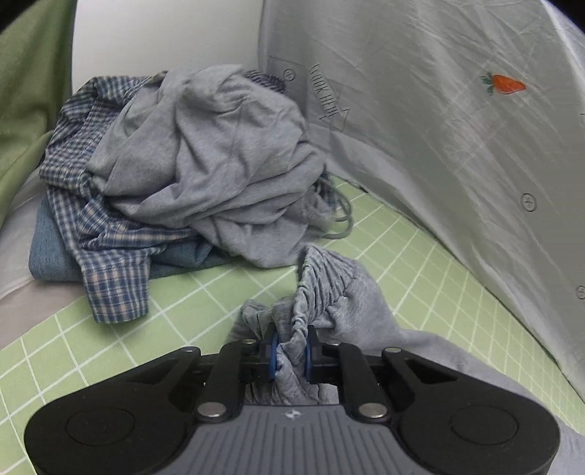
- I'd like the distance from the camera to the surface at x=109, y=114. Answer in cm.
- 24.4cm
- I'd like the distance from the camera to the surface at x=71, y=335. Answer in cm.
- 16.8cm
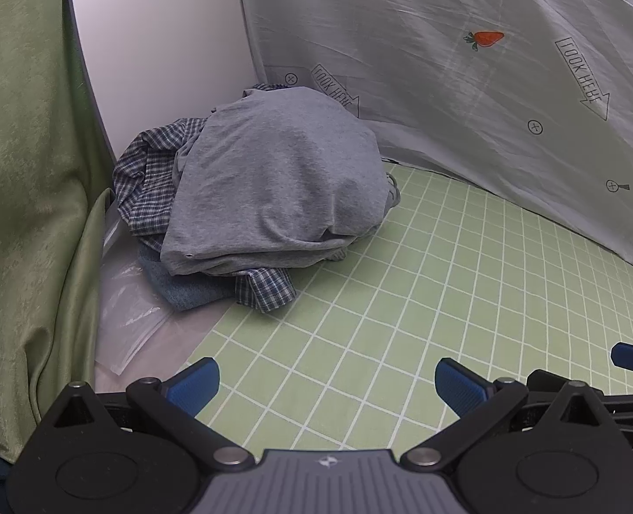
- I'd like the distance from the camera to the rumpled plaid shirt @ x=152, y=175. Answer in cm.
- 40.3cm
- I'd like the distance from the camera to the surface at x=227, y=119. Answer in cm.
- 36.9cm
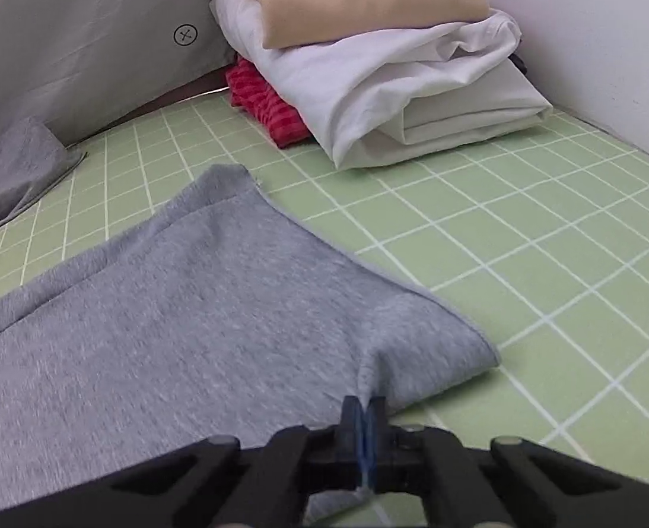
- I'd like the distance from the camera to the surface at x=12, y=225. Answer in cm.
- 33.7cm
- I'd like the distance from the camera to the surface at x=257, y=204. Answer in cm.
- 28.0cm
